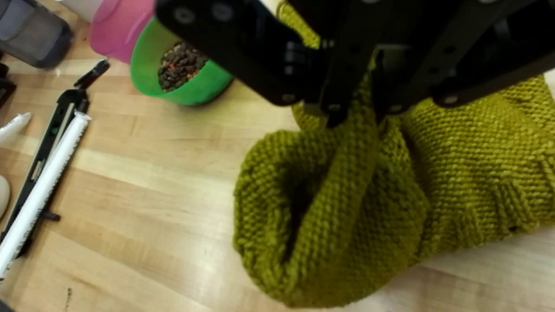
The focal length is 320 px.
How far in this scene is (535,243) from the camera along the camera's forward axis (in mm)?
176

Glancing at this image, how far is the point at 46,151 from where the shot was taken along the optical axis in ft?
1.33

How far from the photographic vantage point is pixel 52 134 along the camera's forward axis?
16.20 inches

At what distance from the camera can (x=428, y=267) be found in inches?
7.67

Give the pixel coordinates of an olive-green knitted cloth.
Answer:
(468, 173)

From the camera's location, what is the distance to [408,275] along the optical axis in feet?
0.65

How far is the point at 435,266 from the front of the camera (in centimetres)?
19.3
